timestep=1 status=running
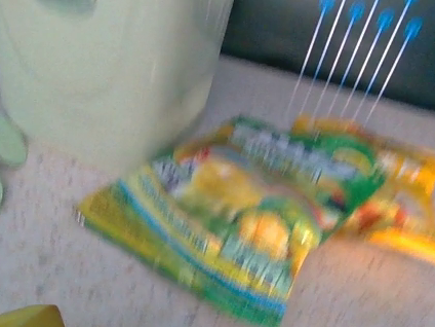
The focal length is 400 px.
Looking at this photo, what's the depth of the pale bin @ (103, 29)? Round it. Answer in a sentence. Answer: The distance between the lens and the pale bin @ (103, 29) is 22 cm.
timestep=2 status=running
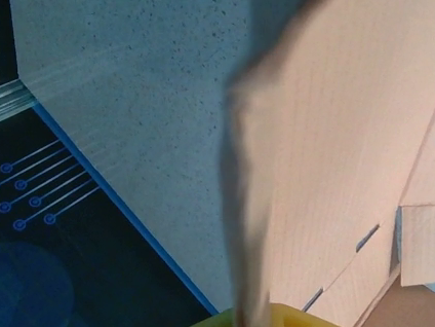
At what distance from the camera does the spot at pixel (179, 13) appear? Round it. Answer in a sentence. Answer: The range from the camera to the spot at pixel (179, 13) is 32 cm.
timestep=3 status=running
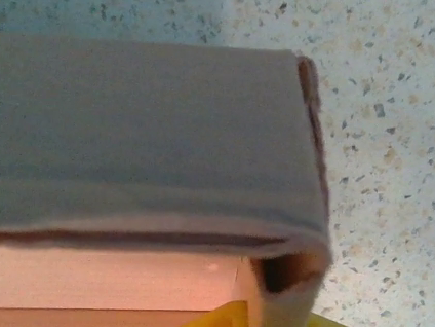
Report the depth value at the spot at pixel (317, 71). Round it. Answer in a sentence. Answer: In camera coordinates, the spot at pixel (317, 71) has a depth of 13 cm.
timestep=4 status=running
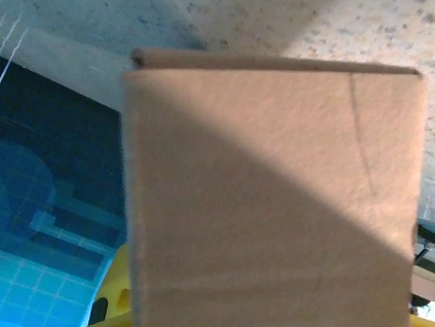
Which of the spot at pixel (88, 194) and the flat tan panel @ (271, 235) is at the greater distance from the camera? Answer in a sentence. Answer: Of the spot at pixel (88, 194) and the flat tan panel @ (271, 235), the one farther from the camera is the spot at pixel (88, 194).
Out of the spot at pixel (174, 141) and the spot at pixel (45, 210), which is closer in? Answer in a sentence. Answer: Of the spot at pixel (174, 141) and the spot at pixel (45, 210), nearest the camera position is the spot at pixel (174, 141).
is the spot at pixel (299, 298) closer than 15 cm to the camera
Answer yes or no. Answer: Yes.
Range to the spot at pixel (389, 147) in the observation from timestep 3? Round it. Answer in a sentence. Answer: Measured from the camera, the spot at pixel (389, 147) in the observation from timestep 3 is 13 cm away.
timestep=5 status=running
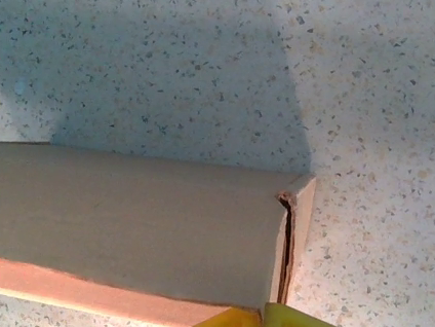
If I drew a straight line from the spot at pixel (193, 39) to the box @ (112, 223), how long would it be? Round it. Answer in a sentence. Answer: As the crow flies, the spot at pixel (193, 39) to the box @ (112, 223) is 13 cm.
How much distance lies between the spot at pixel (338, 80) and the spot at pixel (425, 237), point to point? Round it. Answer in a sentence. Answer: The distance of the spot at pixel (338, 80) from the spot at pixel (425, 237) is about 9 cm.
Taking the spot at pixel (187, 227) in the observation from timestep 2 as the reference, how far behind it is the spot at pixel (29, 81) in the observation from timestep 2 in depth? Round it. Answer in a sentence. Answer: The camera's distance to the spot at pixel (29, 81) in the observation from timestep 2 is greater than its distance to the spot at pixel (187, 227) in the observation from timestep 2 by 12 cm.
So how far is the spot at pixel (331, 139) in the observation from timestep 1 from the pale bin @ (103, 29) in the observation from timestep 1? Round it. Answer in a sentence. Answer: The segment joining the spot at pixel (331, 139) in the observation from timestep 1 and the pale bin @ (103, 29) in the observation from timestep 1 has a length of 17 cm.
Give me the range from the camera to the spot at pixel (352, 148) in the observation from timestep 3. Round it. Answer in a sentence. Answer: In camera coordinates, the spot at pixel (352, 148) in the observation from timestep 3 has a depth of 13 cm.
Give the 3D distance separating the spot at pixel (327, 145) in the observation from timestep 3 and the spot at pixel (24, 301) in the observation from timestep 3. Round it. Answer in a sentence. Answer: Going straight from the spot at pixel (327, 145) in the observation from timestep 3 to the spot at pixel (24, 301) in the observation from timestep 3 covers 11 cm.
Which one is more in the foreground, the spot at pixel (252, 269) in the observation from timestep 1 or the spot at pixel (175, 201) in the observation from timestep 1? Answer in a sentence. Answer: Comparing the spot at pixel (252, 269) in the observation from timestep 1 and the spot at pixel (175, 201) in the observation from timestep 1, the smaller distance from the camera belongs to the spot at pixel (252, 269) in the observation from timestep 1.
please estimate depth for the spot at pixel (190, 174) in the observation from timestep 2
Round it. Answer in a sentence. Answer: From where the picture was taken, the spot at pixel (190, 174) in the observation from timestep 2 is about 45 cm away.
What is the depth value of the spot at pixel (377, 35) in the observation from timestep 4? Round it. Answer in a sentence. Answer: From where the picture was taken, the spot at pixel (377, 35) in the observation from timestep 4 is about 9 cm away.
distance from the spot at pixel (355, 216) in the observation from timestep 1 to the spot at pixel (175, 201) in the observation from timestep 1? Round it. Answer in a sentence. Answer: The straight-line distance between the spot at pixel (355, 216) in the observation from timestep 1 and the spot at pixel (175, 201) in the observation from timestep 1 is 11 cm.
